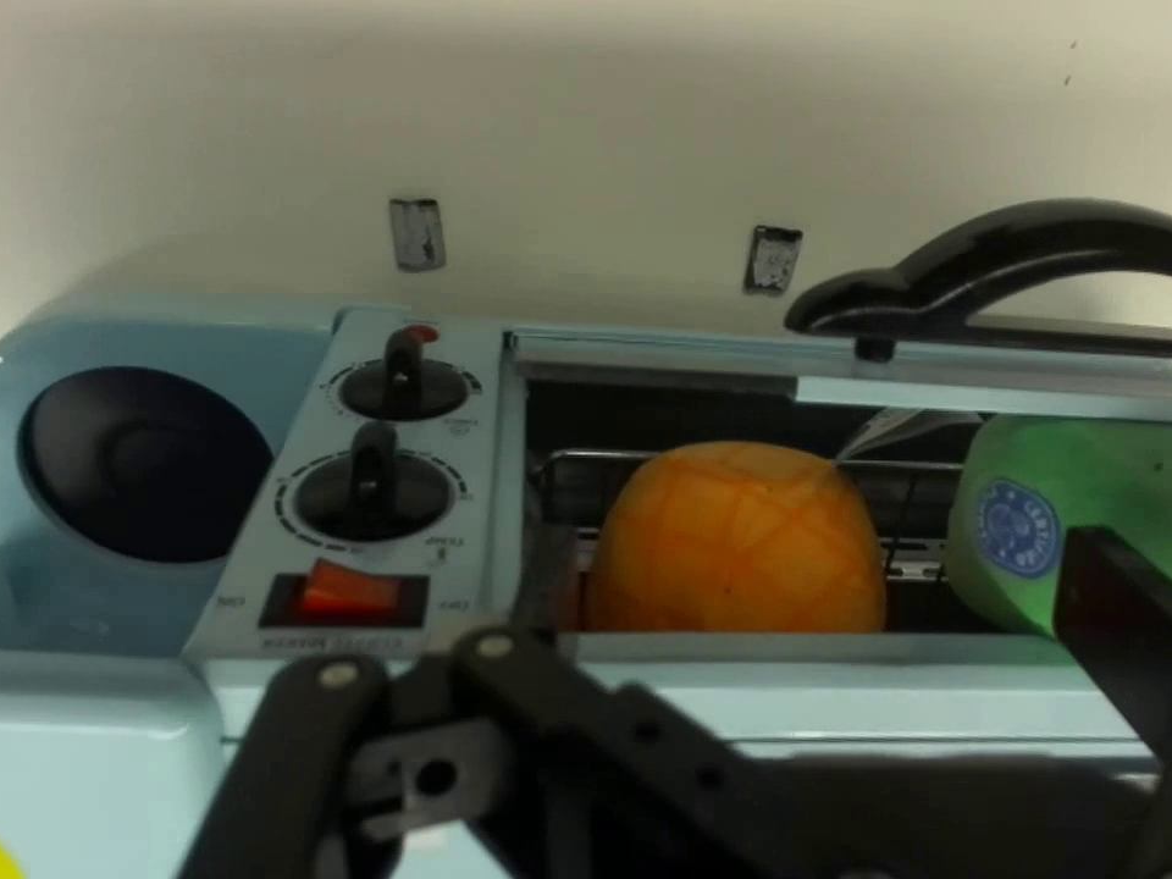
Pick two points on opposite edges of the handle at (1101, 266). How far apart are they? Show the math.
Real size ~ 3.1 cm
Edges: (1095, 352), (1106, 201)
Size in the image = sqrt((1106 - 1095)**2 + (352 - 201)**2) = 151 px
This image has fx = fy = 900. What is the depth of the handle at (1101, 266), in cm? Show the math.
Distance = focal length * real size / size in the image = 900 * 3.1 / 151 = 18.5 cm
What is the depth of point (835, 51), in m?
0.31
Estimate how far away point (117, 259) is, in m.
0.32
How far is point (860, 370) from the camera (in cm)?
18.2
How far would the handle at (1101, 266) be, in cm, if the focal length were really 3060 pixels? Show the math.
Distance = focal length * real size / size in the image = 3060 * 3.1 / 151 = 62.8 cm
